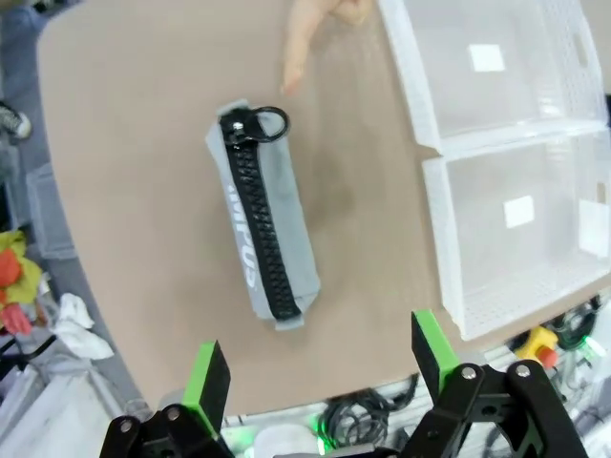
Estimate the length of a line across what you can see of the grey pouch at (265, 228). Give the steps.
True size: about 23.0 cm
Opposite edges: (241, 100), (285, 330)
Apparent size = sqrt((285 - 241)^2 + (330 - 100)^2) = 234 px
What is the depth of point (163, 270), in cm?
38.9
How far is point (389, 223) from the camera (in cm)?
40.1
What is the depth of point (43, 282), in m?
1.16
